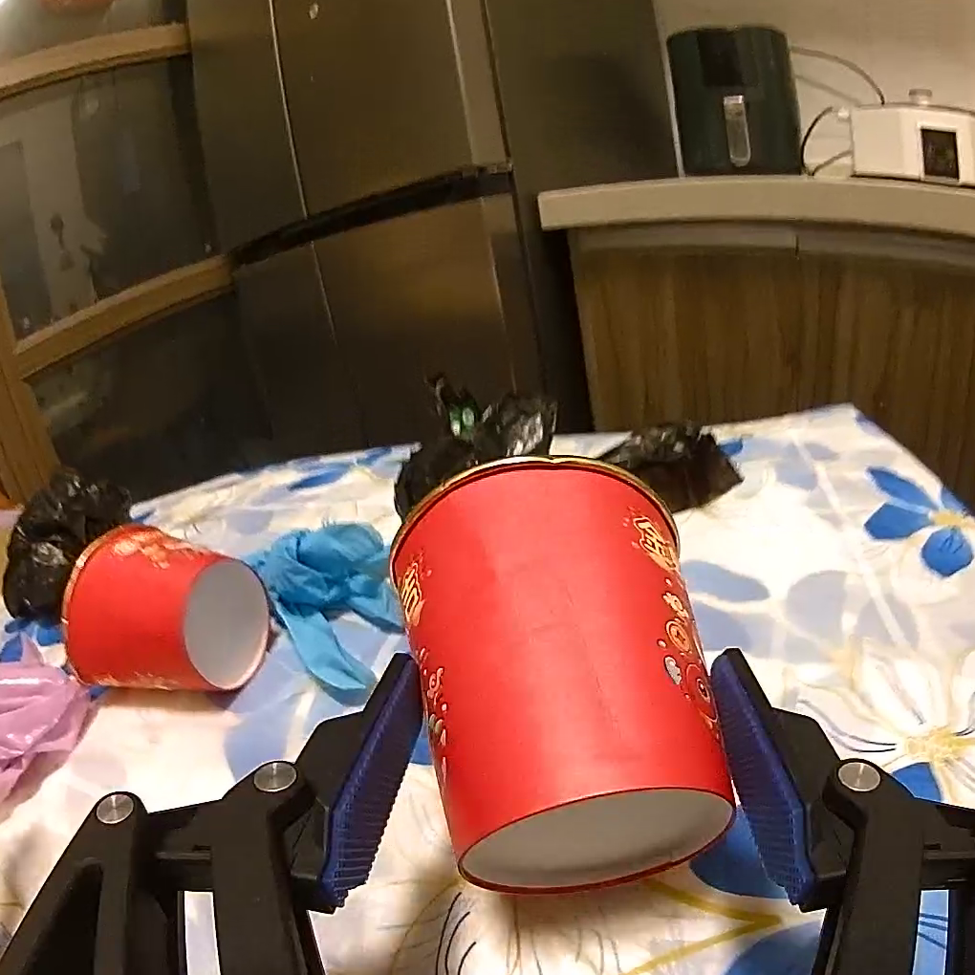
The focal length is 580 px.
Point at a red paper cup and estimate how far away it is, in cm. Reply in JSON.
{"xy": [565, 678], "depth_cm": 9.8}
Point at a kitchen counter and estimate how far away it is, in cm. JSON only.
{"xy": [861, 200], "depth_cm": 52.0}
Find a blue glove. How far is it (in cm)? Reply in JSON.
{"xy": [326, 592], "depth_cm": 23.1}
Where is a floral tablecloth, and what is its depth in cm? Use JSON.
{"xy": [957, 678], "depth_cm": 17.2}
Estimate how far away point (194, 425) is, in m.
1.08
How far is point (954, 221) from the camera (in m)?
0.47
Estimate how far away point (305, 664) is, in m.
0.19
